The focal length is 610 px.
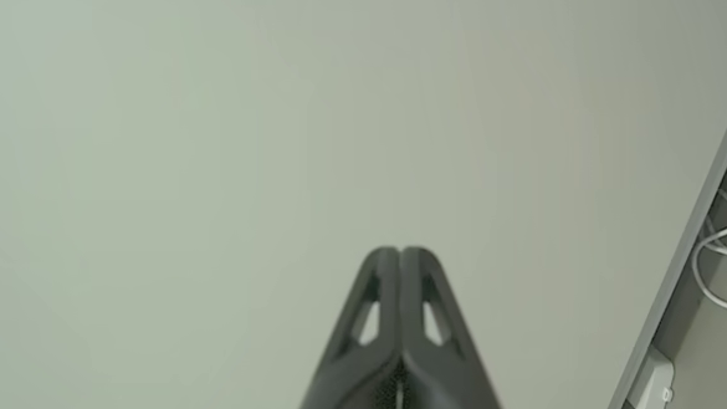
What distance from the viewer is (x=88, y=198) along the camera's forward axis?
779 millimetres

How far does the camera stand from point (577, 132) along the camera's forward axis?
71.8 cm

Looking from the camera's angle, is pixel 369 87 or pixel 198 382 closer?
pixel 369 87

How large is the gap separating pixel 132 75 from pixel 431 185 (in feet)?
1.210

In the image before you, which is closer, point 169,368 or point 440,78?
point 440,78

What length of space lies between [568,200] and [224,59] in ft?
1.464

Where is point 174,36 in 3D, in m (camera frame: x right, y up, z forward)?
(-0.207, 0.184, 0.691)

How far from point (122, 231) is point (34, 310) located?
19.2 cm

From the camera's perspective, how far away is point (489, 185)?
75.2cm

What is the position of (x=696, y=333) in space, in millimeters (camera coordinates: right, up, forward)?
(477, -185, 831)

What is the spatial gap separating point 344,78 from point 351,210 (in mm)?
167

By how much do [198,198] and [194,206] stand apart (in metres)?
0.014

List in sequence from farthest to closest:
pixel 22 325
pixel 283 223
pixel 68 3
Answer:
1. pixel 22 325
2. pixel 283 223
3. pixel 68 3

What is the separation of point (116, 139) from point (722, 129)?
2.389 feet

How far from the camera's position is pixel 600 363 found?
867mm

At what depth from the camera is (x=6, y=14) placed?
686 mm

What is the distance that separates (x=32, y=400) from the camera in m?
0.930

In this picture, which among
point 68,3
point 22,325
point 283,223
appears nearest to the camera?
point 68,3

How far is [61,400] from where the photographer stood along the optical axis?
927 mm

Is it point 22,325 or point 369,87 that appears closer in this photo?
point 369,87

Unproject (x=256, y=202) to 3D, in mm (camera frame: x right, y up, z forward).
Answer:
(-134, 2, 774)

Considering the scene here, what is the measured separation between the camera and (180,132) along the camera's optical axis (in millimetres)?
738

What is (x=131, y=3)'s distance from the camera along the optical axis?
676 millimetres
